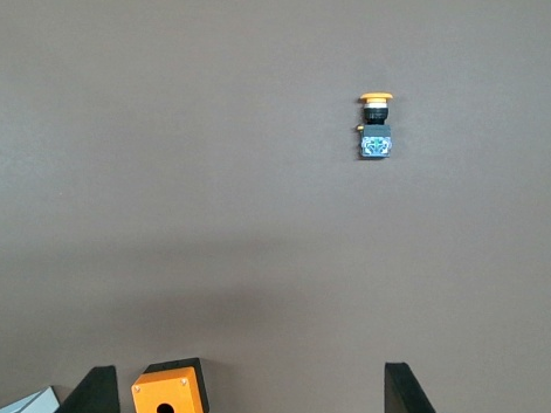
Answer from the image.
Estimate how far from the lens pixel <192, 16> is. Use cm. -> 57.4 cm
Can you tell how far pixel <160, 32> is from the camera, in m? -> 0.578 m
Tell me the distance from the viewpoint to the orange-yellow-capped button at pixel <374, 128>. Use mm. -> 542 mm
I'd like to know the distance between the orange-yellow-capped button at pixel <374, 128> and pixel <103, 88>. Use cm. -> 35.0 cm
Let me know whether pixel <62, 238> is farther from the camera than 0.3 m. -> yep
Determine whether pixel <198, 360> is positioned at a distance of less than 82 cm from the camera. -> yep
